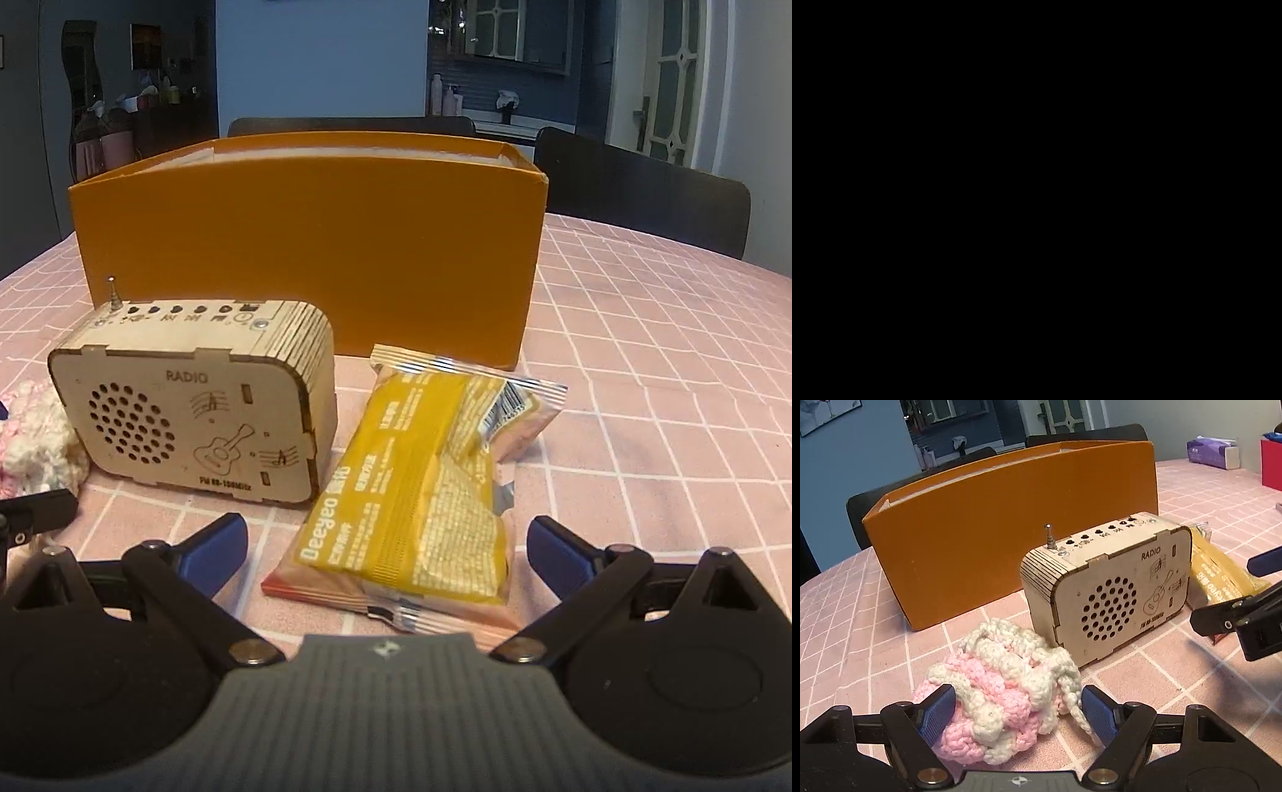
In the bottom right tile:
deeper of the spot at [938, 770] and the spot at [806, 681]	The spot at [806, 681].
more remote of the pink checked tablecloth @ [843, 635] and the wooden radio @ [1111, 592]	The pink checked tablecloth.
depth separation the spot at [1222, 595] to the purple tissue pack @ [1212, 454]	49.0 centimetres.
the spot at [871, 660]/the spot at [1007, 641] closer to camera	The spot at [1007, 641].
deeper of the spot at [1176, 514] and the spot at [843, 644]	The spot at [1176, 514].
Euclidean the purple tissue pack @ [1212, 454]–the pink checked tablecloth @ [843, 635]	93.7 centimetres.
